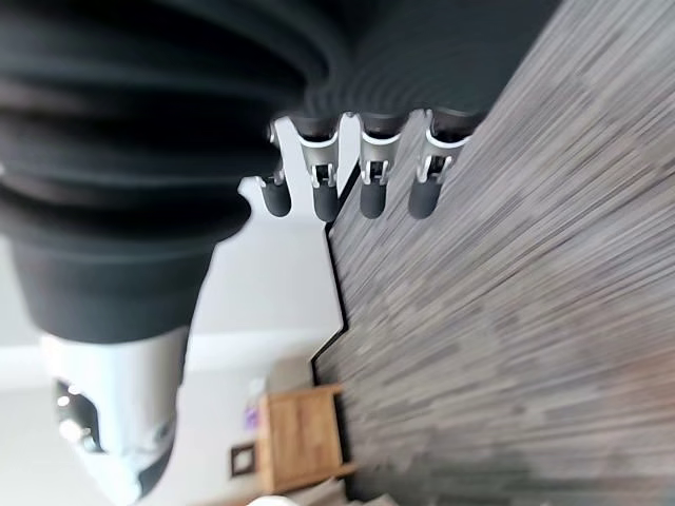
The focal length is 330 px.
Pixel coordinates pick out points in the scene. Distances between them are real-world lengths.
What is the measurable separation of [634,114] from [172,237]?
0.89 meters

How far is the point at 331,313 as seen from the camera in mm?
1689

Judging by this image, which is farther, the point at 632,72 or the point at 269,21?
the point at 632,72

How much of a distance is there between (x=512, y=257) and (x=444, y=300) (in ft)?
0.86

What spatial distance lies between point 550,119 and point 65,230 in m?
0.99

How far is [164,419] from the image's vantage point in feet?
0.38

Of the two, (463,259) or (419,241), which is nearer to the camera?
(463,259)

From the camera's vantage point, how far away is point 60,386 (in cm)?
9.6

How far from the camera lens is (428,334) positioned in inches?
44.34

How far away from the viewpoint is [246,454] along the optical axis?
1.73 m

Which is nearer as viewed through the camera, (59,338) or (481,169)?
(59,338)

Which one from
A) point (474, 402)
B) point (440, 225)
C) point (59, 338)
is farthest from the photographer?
point (440, 225)

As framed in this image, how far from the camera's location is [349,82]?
3.38 inches

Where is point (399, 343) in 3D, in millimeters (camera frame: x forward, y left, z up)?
(1278, -296, -288)

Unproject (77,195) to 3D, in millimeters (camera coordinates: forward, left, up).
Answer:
(66, 49, 14)

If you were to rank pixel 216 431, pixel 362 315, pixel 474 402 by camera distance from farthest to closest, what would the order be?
pixel 216 431 → pixel 362 315 → pixel 474 402

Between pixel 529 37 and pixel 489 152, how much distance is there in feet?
3.24

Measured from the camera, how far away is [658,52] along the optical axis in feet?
1.94

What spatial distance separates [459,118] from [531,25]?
0.112 ft

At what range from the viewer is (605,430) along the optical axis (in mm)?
645

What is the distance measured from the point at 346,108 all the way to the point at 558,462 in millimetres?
934

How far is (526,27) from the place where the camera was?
80 millimetres

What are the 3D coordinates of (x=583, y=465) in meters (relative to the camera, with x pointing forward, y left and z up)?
(0.677, -0.537, -0.405)
